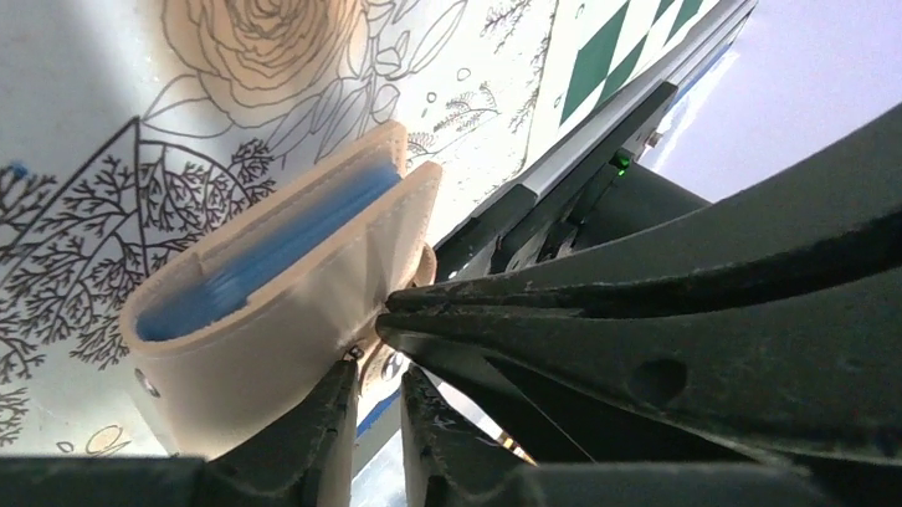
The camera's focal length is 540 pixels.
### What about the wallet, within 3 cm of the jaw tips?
No

